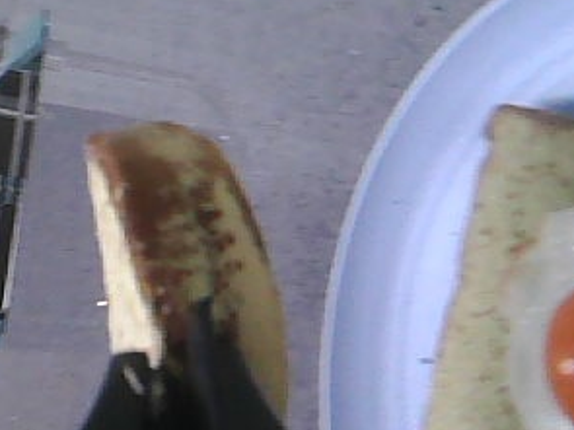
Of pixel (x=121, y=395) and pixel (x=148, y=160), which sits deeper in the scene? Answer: pixel (x=148, y=160)
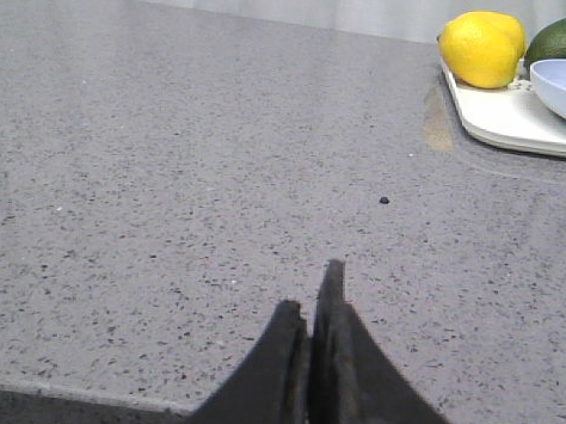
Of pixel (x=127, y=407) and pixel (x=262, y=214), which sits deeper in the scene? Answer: pixel (x=262, y=214)
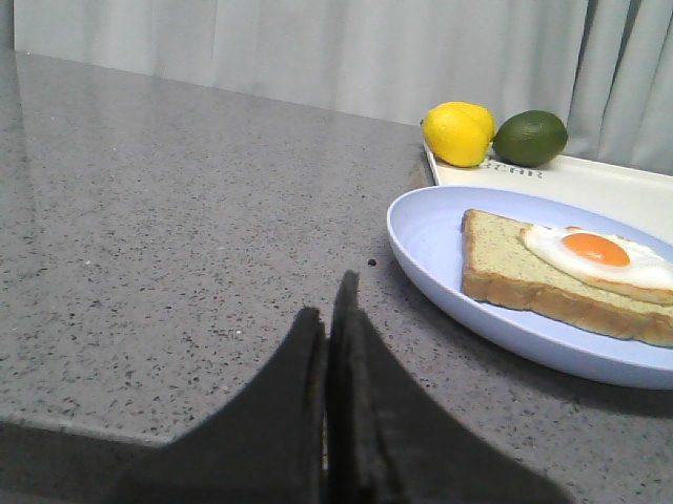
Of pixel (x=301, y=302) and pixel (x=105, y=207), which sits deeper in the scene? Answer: pixel (x=105, y=207)
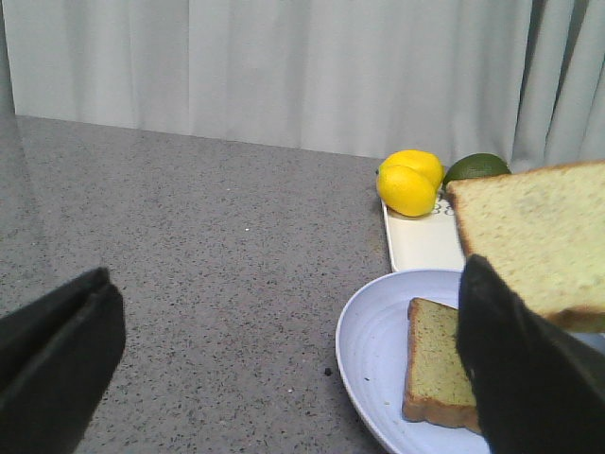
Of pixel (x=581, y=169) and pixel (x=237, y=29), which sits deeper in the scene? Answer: pixel (x=237, y=29)
